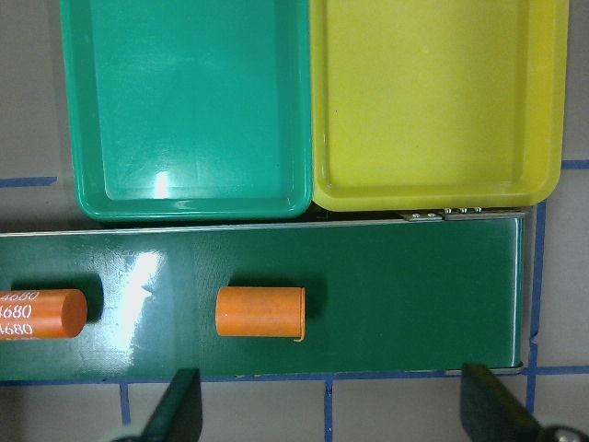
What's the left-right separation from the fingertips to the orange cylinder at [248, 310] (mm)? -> left by 57
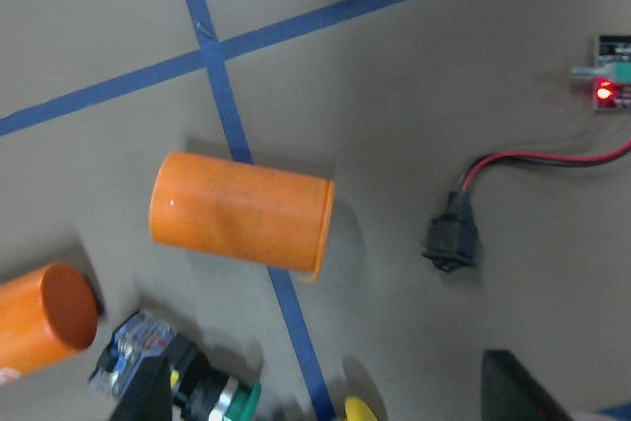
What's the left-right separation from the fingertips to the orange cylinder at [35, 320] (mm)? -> left by 127
